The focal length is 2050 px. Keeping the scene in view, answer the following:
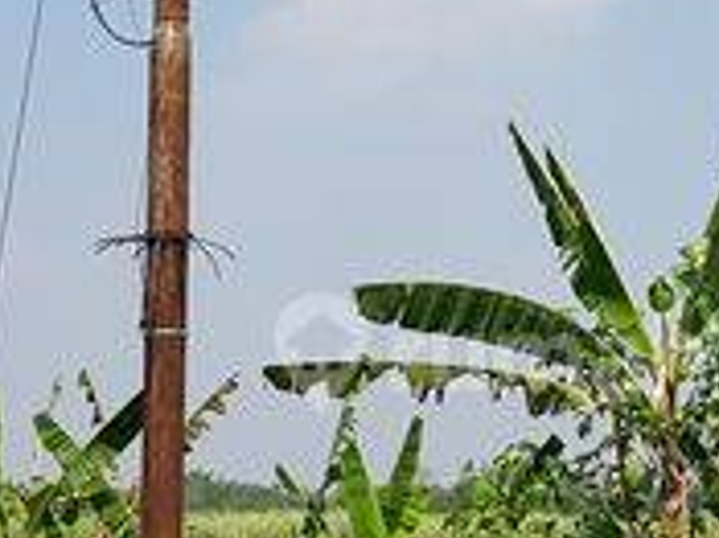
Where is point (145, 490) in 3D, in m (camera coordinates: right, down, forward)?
(-0.77, 0.81, 7.56)

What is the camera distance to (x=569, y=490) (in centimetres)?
1080

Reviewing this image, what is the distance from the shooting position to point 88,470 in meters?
11.8

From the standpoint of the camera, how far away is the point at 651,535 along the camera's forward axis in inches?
408

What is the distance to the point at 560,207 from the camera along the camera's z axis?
1088cm

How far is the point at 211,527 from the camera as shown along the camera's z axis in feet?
152

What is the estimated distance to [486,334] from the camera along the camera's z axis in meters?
11.0

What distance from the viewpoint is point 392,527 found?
11.3 metres

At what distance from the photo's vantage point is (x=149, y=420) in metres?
7.61

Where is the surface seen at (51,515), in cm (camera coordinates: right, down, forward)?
(-175, 142, 1196)

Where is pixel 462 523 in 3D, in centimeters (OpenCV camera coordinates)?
(57, 140, 1116)

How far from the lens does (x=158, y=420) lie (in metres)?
7.62
